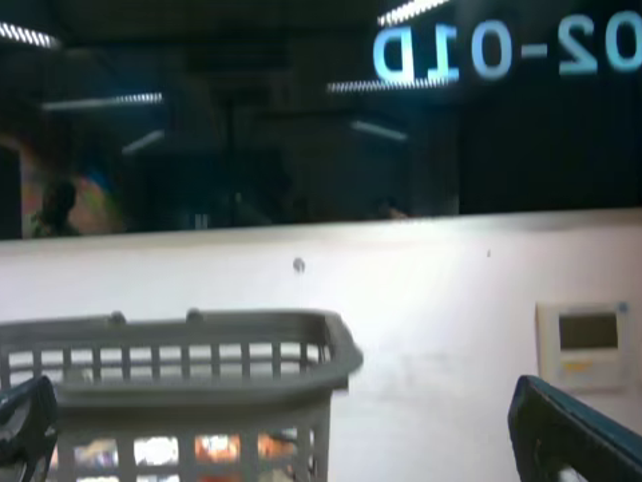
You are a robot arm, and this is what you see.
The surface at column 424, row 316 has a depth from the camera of 642mm.
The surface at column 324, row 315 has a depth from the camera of 488mm.
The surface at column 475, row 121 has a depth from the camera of 699mm.
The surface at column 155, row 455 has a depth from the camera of 250mm.
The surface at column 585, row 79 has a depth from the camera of 706mm.
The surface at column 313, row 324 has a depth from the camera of 499mm.
